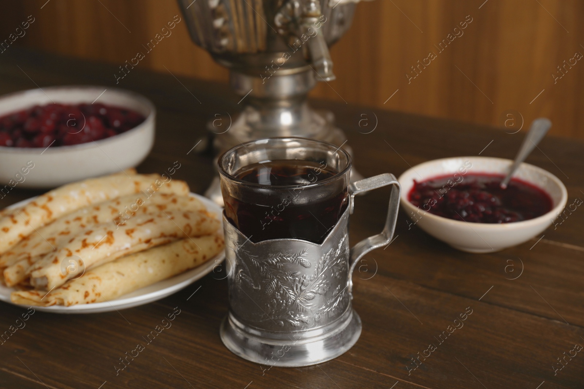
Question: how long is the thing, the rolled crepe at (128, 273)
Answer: 5.1 inches.

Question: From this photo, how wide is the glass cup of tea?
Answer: 3.5 inches.

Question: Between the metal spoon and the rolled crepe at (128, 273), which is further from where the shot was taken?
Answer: The metal spoon.

